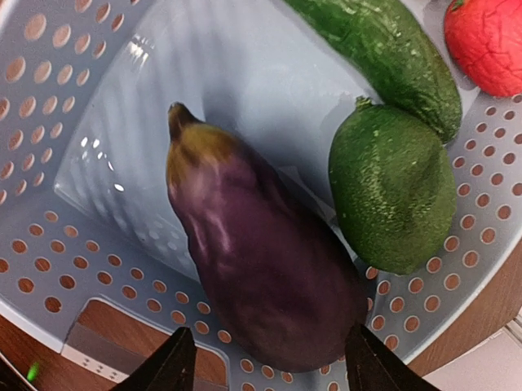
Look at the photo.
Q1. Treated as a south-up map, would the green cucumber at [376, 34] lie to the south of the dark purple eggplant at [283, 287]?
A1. yes

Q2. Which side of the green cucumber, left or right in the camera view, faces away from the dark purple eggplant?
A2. right

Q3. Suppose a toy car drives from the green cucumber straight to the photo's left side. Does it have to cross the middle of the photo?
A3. yes

